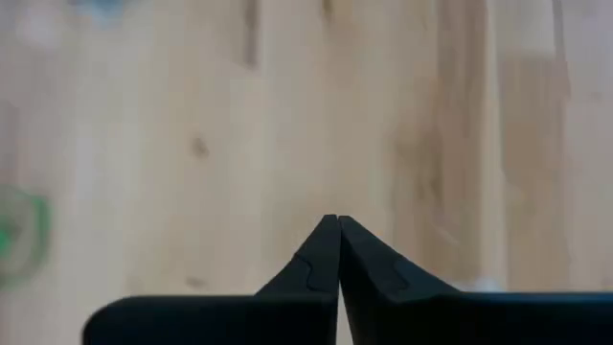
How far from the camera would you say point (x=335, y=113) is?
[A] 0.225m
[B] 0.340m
[A] 0.225m
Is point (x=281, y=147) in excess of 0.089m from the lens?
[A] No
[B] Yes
[B] Yes
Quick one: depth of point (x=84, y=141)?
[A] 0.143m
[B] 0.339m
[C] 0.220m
[C] 0.220m
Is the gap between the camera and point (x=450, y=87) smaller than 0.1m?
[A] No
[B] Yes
[A] No
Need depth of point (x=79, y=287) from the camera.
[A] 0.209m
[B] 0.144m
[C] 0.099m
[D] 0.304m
[A] 0.209m
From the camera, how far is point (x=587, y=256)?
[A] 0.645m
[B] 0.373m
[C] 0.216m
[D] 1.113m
[C] 0.216m
